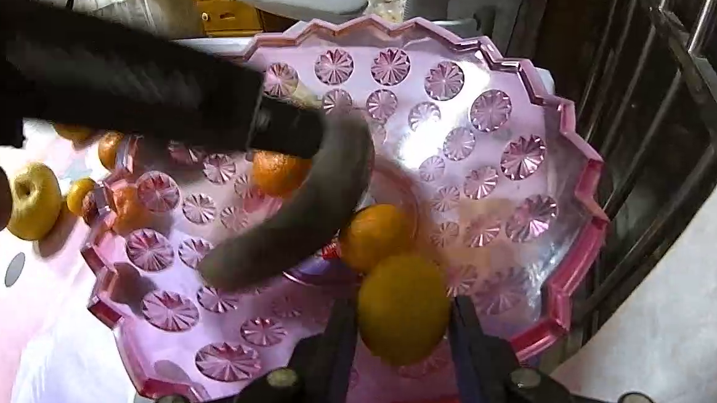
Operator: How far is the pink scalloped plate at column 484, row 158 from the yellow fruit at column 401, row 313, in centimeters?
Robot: My estimate is 14.8 centimeters.
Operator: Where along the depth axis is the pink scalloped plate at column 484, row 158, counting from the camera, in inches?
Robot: Somewhere near 9.1 inches.
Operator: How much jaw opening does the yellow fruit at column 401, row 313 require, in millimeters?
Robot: Probably around 27 millimeters.
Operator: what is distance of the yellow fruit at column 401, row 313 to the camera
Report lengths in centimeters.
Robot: Looks like 10.6 centimeters.
